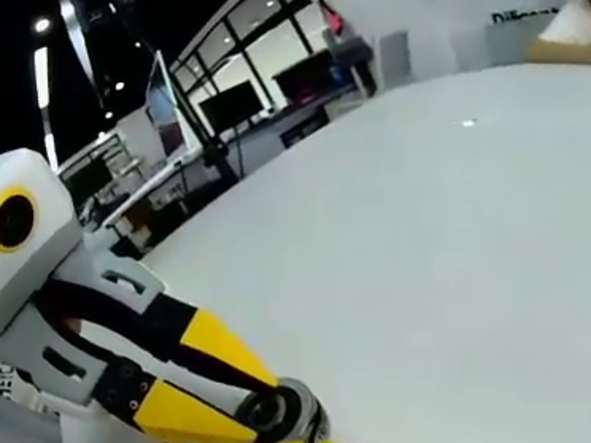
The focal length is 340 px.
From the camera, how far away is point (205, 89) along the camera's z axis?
3685mm

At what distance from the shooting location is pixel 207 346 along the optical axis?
0.13 meters

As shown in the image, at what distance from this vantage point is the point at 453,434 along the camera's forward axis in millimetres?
96

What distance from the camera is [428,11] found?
5.070ft

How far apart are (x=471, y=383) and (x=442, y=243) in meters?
0.11

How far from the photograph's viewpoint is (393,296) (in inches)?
7.16

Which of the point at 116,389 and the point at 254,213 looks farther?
the point at 254,213

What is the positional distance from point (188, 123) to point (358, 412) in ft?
2.12

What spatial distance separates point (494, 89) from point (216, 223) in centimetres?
56.3

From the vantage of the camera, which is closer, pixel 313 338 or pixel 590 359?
pixel 590 359

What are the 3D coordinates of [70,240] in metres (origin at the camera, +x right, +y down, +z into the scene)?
(-0.101, 0.004, 0.127)

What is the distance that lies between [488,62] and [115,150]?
385.7 cm

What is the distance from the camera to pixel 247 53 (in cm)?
319.9

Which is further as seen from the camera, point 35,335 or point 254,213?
point 254,213

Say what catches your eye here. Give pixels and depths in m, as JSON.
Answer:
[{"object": "wheel", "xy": [288, 415], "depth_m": 0.118}]

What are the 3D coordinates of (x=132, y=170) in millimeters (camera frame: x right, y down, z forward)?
(-1751, -600, 3324)

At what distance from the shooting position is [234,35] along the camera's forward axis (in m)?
3.14

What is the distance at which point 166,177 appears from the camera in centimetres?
62.9
